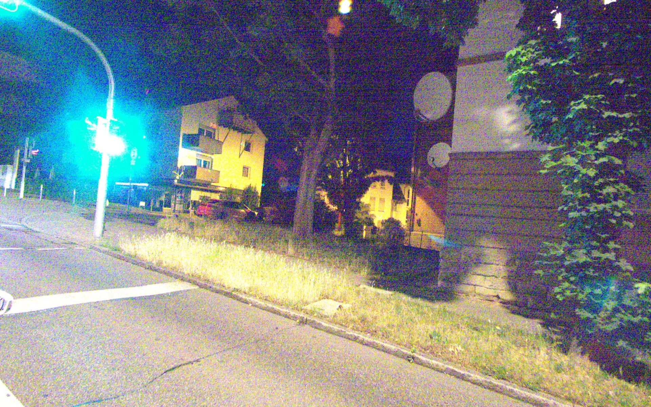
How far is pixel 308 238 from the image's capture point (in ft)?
38.8

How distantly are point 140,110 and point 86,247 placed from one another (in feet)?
103

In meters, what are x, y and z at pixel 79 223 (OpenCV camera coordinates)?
(-8.59, 0.37, 11.62)

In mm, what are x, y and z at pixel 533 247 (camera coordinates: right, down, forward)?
(3976, 647, 6455)

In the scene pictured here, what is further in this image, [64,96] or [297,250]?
[64,96]

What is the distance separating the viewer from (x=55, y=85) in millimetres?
23138

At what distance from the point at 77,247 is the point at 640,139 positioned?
10276 millimetres

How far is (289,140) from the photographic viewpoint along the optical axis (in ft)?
74.5

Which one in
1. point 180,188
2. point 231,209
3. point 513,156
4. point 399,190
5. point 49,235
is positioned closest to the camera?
point 513,156

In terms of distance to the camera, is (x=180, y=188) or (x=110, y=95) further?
(x=180, y=188)

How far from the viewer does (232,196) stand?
30646 millimetres

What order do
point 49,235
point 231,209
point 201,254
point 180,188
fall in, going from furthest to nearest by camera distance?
point 180,188 → point 231,209 → point 49,235 → point 201,254

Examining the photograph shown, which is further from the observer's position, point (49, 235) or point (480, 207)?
point (49, 235)

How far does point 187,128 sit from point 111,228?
20.7m

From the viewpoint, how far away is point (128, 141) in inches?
1312

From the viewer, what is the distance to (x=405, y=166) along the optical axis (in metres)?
48.6

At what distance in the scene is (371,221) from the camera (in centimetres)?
4166

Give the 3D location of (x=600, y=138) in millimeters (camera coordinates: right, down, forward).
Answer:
(3250, -842, 3972)

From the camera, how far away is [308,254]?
1001cm

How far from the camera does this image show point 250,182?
121 ft

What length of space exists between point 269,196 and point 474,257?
159ft

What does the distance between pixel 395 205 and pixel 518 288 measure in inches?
1485

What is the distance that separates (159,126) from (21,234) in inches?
981
